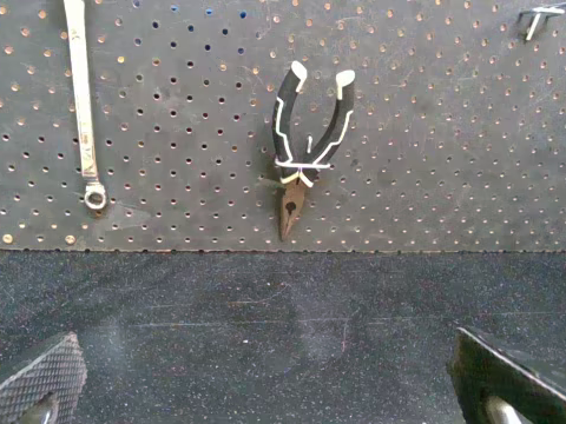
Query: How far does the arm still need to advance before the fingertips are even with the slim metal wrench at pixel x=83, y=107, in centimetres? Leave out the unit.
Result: 22.1
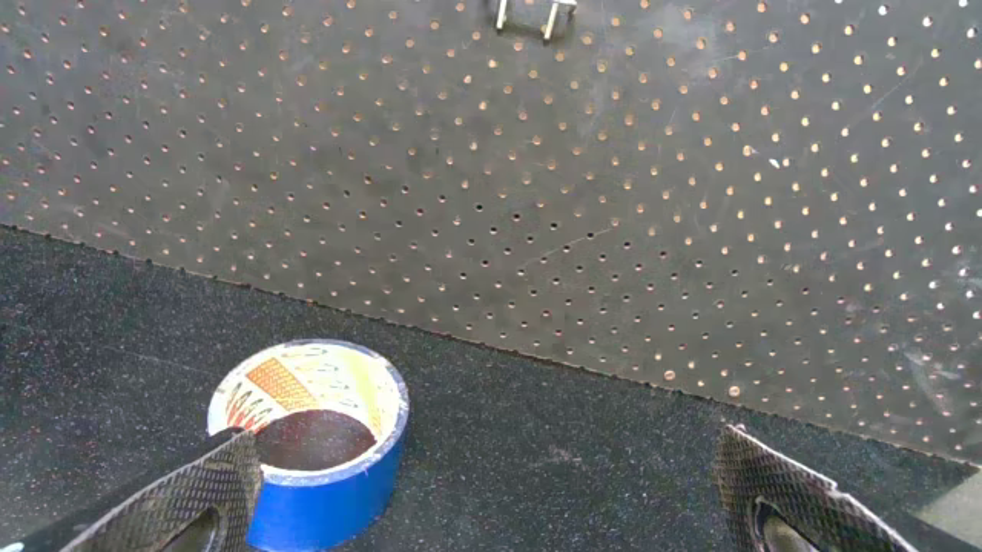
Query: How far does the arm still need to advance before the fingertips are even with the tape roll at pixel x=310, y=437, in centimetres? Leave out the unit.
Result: 12.7
